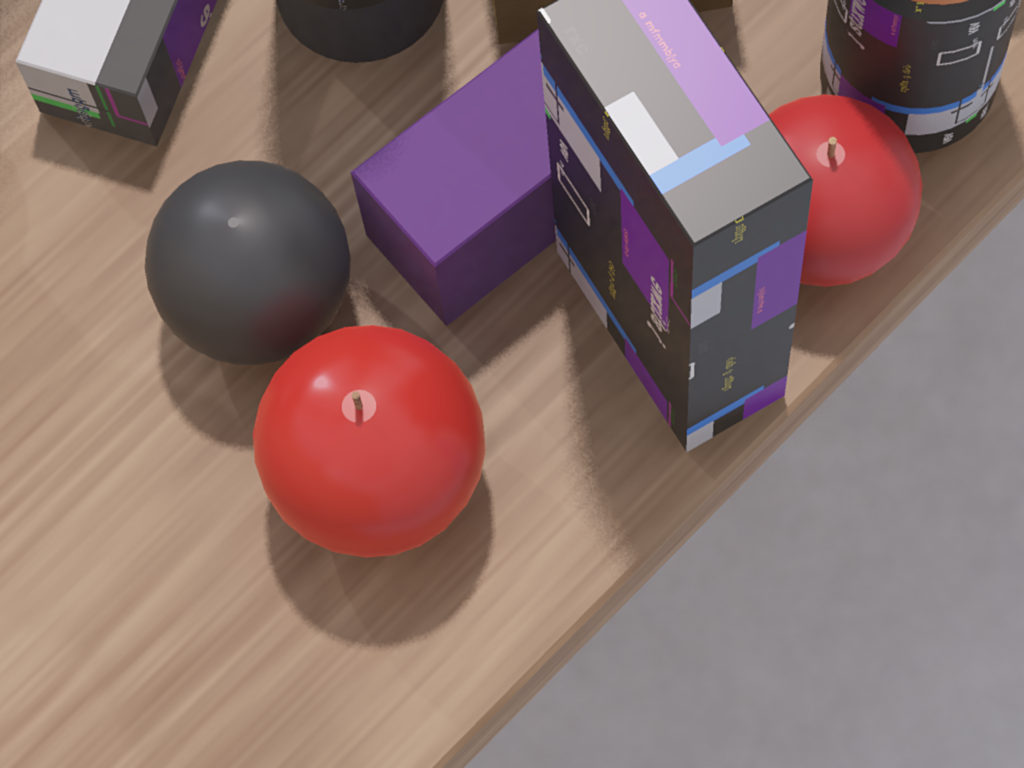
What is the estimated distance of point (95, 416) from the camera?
3.043 feet

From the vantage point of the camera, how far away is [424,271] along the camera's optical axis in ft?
2.95

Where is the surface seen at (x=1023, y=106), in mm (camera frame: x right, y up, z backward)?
(174, 94, -949)

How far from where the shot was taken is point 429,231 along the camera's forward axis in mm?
885

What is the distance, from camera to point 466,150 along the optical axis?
89.4 centimetres

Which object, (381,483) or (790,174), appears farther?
(381,483)

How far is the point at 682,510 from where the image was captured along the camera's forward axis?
907 millimetres

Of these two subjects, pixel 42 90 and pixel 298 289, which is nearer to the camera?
pixel 298 289

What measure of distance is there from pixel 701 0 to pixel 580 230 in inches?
4.78

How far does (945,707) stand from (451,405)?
99.8 centimetres

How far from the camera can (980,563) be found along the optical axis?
1.82 metres

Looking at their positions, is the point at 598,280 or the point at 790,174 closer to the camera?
the point at 790,174

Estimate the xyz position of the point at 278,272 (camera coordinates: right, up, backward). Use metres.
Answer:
(-0.073, 0.035, -0.877)

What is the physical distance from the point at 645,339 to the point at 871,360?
3.343 ft

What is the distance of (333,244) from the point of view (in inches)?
35.10

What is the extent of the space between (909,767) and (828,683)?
74 mm

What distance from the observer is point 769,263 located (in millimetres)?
793

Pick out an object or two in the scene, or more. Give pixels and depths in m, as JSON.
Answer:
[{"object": "ball", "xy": [247, 262], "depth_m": 0.874}, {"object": "block", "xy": [465, 187], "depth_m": 0.890}]
